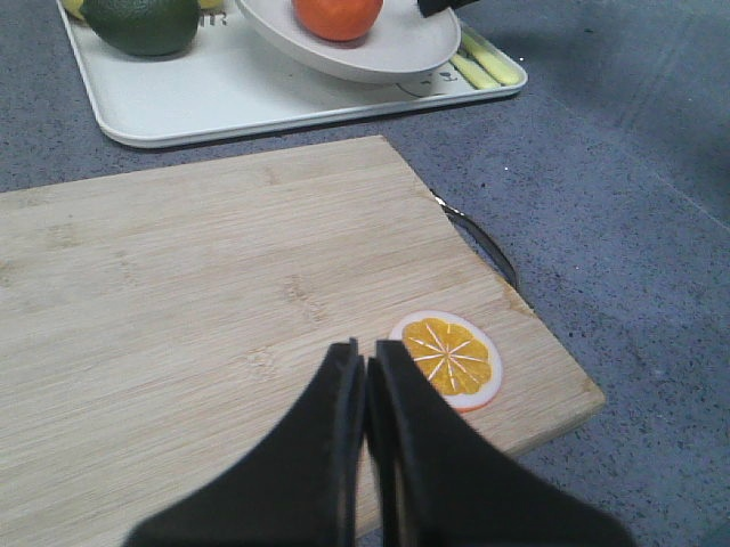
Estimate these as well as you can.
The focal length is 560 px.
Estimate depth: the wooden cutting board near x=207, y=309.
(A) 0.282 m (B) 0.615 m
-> (A)
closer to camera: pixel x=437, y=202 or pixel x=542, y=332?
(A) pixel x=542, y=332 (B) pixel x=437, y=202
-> (A)
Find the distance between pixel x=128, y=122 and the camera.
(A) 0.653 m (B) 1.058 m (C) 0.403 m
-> (C)
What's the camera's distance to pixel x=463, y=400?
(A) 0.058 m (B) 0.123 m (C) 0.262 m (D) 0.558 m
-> (C)
